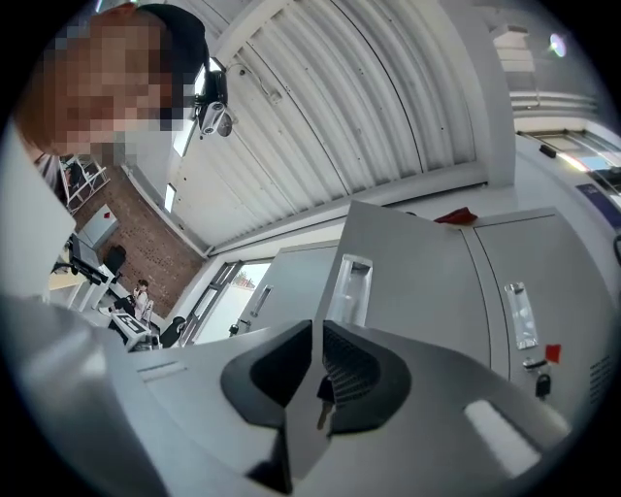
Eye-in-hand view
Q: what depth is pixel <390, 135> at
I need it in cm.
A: ~91 cm
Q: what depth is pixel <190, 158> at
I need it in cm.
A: ~173 cm
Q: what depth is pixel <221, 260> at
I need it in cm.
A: ~367 cm
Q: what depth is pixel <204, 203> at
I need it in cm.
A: ~252 cm
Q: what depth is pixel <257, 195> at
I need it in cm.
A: ~190 cm
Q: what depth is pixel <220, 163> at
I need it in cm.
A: ~166 cm
